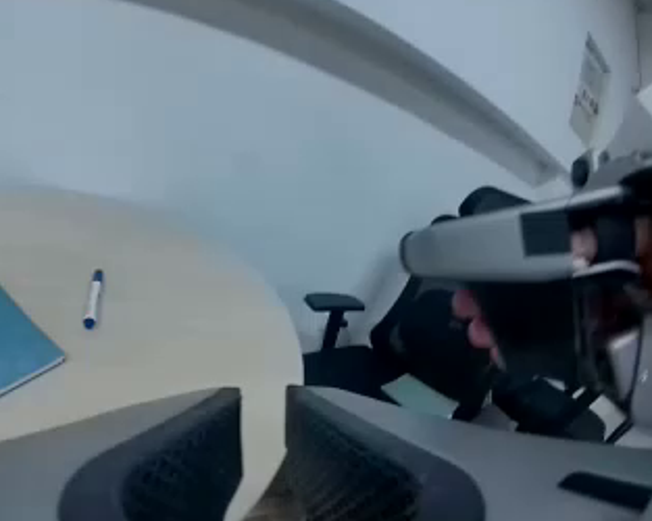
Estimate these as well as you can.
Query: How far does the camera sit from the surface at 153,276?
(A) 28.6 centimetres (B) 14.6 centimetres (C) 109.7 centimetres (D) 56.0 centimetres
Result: (D)
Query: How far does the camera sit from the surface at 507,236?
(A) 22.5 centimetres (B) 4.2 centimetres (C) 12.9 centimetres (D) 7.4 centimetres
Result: (C)
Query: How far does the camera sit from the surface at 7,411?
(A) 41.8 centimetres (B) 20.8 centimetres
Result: (B)
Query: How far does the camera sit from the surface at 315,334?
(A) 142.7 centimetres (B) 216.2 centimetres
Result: (A)
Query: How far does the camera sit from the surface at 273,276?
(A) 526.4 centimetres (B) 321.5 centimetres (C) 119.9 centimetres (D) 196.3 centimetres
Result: (C)
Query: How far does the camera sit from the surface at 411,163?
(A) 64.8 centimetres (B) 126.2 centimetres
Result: (B)
